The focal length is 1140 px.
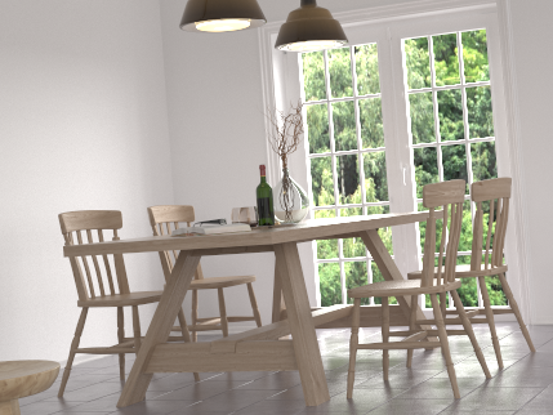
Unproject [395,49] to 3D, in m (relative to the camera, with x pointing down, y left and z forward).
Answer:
(-1.04, -0.78, 7.47)

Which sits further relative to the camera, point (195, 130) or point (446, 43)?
point (195, 130)

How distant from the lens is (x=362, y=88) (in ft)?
24.9

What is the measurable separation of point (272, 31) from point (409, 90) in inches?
40.1

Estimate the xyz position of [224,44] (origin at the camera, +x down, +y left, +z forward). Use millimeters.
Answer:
(-1115, 350, 7811)

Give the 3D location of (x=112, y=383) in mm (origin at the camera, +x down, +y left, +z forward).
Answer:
(905, 839, 6016)

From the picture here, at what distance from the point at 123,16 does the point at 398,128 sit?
1970mm

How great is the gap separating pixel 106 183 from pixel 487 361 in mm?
2864

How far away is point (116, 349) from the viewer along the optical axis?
5.58 m

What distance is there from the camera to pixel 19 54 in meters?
6.64

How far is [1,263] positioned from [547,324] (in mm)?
3208

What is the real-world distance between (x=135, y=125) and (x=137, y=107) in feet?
0.42

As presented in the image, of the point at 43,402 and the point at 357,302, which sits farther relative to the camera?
the point at 43,402

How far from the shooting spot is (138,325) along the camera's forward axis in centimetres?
553

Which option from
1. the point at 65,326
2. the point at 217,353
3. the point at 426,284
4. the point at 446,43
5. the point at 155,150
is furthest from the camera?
the point at 155,150

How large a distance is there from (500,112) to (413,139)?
0.62 meters

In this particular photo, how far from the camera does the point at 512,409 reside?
172 inches

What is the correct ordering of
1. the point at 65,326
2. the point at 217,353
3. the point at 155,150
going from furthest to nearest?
the point at 155,150 → the point at 65,326 → the point at 217,353

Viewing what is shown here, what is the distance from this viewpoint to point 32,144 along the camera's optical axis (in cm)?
669

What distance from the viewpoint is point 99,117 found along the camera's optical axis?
7.30 m

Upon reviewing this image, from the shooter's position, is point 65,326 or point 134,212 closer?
point 65,326

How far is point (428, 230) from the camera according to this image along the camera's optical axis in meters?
4.80

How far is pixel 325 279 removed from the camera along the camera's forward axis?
25.5 ft
